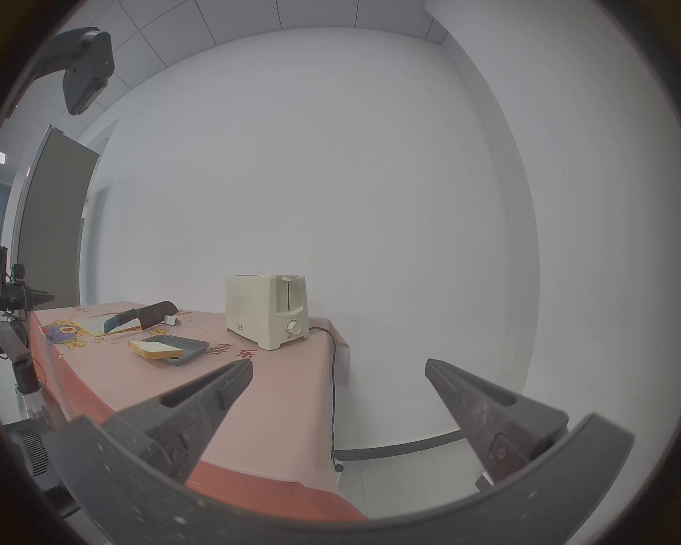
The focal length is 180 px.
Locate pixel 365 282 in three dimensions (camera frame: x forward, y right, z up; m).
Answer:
(0.543, 0.076, -0.032)

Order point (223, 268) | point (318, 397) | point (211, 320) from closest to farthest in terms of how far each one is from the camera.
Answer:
point (318, 397) → point (211, 320) → point (223, 268)

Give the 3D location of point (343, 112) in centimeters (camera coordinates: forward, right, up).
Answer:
(55.2, 1.1, 59.4)

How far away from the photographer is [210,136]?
2.005ft

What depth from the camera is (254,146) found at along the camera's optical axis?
58.7 cm

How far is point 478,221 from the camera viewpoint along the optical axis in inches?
19.95

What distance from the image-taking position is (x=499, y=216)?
516mm

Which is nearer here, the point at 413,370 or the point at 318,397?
the point at 318,397

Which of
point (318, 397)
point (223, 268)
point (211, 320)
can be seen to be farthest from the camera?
point (223, 268)

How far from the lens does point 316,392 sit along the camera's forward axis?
0.19 meters

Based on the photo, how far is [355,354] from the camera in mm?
536

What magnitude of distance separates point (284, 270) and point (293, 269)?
0.03 metres

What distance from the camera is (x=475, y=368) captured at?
18.97 inches

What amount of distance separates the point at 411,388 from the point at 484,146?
98.8cm

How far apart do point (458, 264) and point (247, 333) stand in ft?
1.94

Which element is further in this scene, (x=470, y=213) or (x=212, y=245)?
(x=212, y=245)

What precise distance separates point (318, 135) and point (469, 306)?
0.77m

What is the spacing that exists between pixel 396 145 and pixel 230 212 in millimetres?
657

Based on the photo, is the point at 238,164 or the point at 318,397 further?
the point at 238,164

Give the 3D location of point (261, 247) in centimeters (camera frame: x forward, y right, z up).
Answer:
(60.3, -27.0, 8.4)

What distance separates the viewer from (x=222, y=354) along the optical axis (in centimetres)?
27.3

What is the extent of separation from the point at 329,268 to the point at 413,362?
1.276ft

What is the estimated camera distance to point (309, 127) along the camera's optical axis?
0.56 metres
